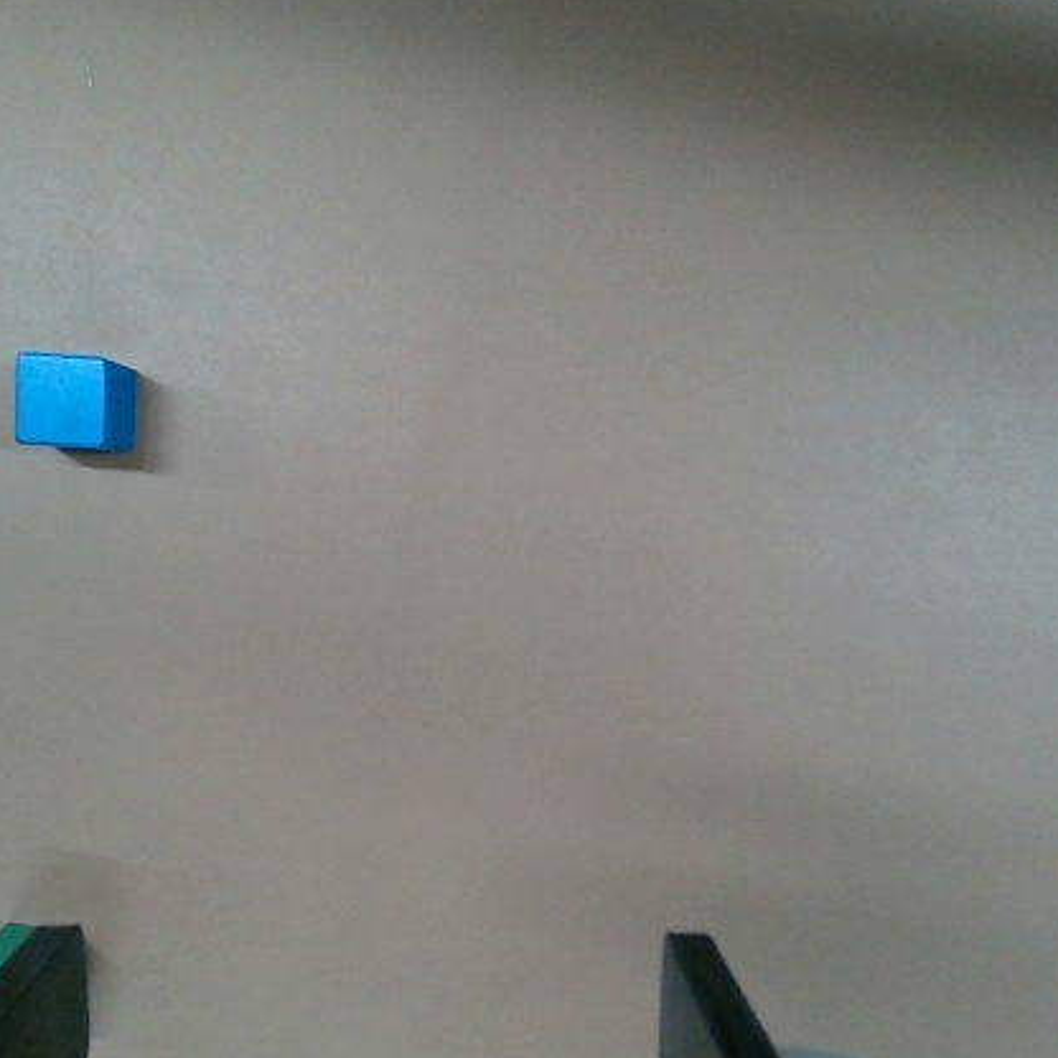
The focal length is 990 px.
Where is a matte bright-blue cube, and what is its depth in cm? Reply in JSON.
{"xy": [72, 398], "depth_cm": 52.6}
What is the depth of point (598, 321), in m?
0.564
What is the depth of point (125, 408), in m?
0.558
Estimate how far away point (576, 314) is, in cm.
56.4
